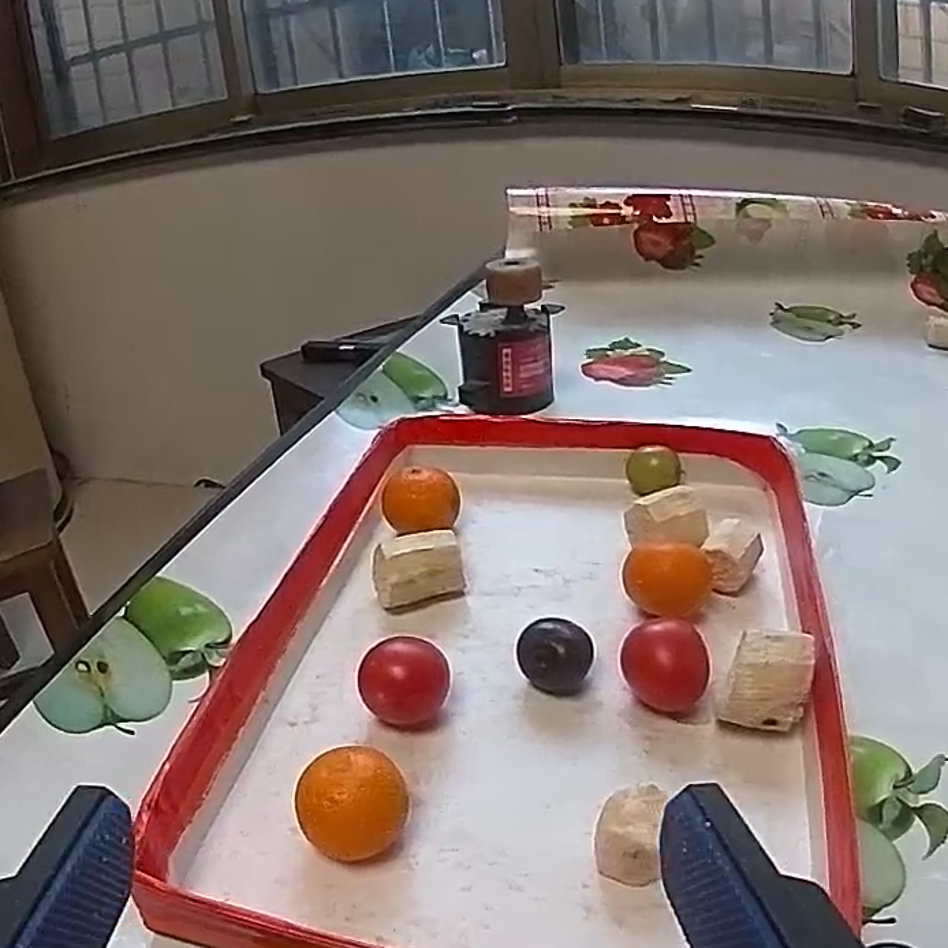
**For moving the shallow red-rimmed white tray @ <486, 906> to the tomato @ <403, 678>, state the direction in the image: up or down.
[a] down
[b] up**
[b]

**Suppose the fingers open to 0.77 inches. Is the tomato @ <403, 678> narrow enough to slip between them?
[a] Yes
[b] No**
[b]

